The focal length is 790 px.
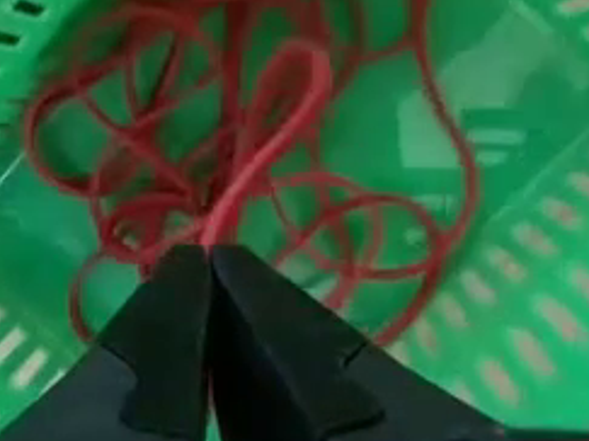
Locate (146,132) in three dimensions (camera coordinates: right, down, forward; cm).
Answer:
(-3.2, -1.9, 16.7)

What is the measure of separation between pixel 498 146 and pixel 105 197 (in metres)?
0.083

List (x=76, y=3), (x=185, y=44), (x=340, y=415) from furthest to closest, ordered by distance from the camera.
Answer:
(x=185, y=44) > (x=76, y=3) > (x=340, y=415)

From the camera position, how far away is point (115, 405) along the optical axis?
0.062 meters

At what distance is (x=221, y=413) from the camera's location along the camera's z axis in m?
0.094

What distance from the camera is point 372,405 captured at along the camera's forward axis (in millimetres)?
66

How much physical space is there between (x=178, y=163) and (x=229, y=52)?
0.027m

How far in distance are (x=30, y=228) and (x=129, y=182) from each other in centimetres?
2.7

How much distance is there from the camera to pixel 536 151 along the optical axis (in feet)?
0.559

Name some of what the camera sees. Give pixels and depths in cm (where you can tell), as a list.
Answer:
- red rubber band (255,163)
- green basket (500,18): 16.4 cm

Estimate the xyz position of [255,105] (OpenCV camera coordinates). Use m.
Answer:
(-0.008, -0.024, 0.164)

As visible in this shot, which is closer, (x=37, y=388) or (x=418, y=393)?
(x=418, y=393)

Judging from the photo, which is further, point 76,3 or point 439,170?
point 439,170

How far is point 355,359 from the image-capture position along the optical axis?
74 mm

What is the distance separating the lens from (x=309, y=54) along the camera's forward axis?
6.41 inches

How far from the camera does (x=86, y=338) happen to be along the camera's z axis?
18.0 cm

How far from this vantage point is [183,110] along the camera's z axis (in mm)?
168

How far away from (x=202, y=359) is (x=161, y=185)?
0.101m
